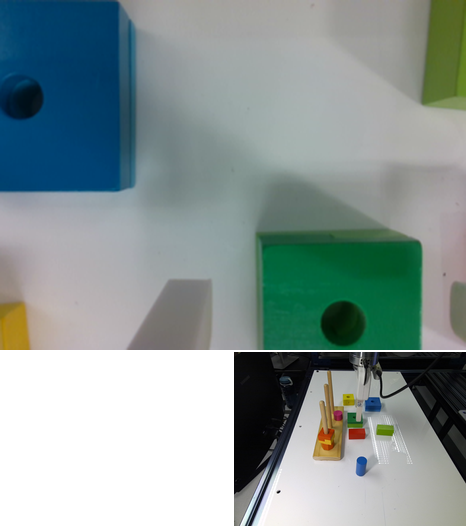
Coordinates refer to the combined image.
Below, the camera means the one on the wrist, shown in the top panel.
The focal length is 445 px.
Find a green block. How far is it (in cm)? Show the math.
Position in the image: (338, 290)
Opposite edges: (258, 289), (421, 289)
Apparent span = 421 − 258 = 163 px
True span ≈ 6.0 cm
Depth = focal length × true span / apparent span = 445 × 6.0 / 163 = 16.4 cm
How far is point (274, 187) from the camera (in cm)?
19.4
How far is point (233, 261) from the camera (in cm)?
19.5
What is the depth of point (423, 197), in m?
0.20
